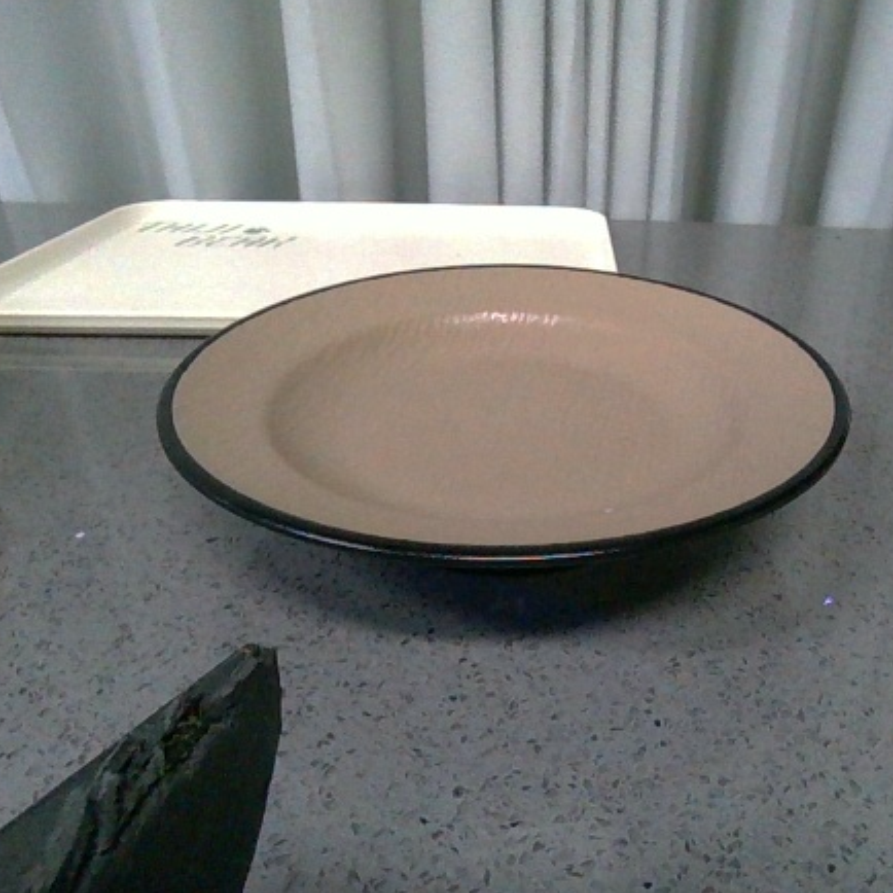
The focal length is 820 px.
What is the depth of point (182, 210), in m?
0.68
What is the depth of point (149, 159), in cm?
72.3
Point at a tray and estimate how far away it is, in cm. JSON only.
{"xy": [171, 266], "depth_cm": 55.2}
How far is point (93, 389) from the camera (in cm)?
38.9
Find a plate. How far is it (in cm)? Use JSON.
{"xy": [492, 414], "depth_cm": 32.0}
